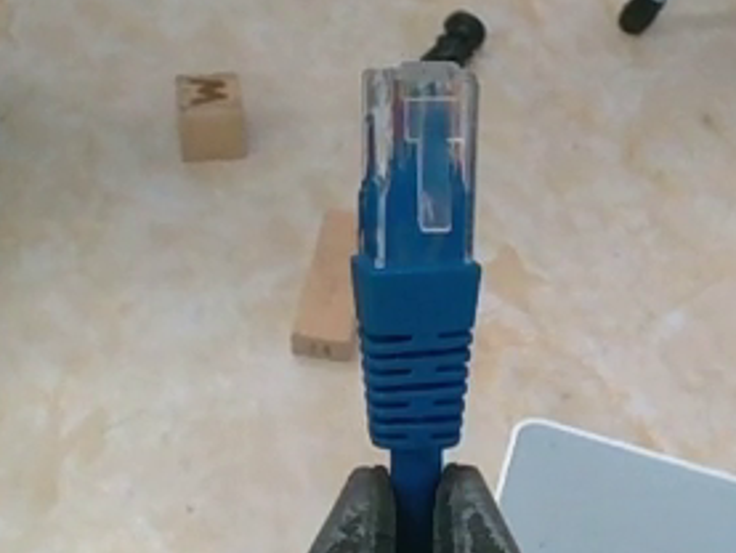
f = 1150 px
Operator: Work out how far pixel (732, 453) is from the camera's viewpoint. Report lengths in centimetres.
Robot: 48.1
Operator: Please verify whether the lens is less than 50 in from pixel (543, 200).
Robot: Yep.
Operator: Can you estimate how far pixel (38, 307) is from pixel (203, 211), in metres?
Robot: 0.089
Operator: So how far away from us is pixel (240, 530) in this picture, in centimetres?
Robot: 44.1
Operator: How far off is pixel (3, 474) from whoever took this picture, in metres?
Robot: 0.449
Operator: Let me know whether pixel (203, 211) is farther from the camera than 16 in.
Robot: Yep.
